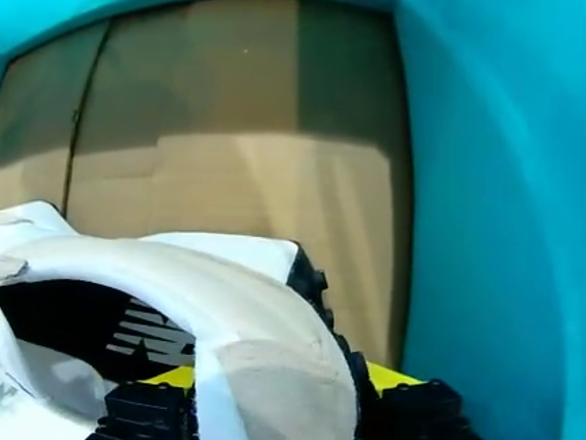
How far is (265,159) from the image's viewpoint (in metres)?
0.146

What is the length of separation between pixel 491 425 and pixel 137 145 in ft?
0.697

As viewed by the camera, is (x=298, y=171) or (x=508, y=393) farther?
(x=298, y=171)

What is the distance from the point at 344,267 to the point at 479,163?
8.3cm

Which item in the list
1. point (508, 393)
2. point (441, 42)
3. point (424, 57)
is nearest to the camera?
point (508, 393)

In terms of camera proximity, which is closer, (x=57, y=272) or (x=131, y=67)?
(x=57, y=272)

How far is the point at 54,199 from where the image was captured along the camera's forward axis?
0.136 meters

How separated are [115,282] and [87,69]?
0.183 metres

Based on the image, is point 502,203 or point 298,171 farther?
point 298,171

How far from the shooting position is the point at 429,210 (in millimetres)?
135

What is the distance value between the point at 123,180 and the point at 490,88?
0.181 meters

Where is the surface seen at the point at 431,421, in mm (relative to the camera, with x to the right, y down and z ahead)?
(40, 55, 59)

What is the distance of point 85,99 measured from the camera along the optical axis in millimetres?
145

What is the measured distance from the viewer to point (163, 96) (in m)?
0.148

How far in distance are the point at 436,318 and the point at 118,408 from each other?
0.437 feet

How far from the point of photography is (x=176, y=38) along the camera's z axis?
0.153m

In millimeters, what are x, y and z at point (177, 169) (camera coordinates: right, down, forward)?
(-60, -28, 142)

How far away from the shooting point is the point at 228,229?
0.458 ft

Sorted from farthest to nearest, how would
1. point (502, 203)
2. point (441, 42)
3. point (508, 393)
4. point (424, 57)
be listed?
point (424, 57) → point (441, 42) → point (502, 203) → point (508, 393)

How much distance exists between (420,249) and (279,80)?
0.402 ft

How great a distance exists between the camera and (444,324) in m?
0.110

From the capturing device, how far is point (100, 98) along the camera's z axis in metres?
0.146

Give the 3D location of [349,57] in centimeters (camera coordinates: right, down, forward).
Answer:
(3.6, -10.4, 15.9)
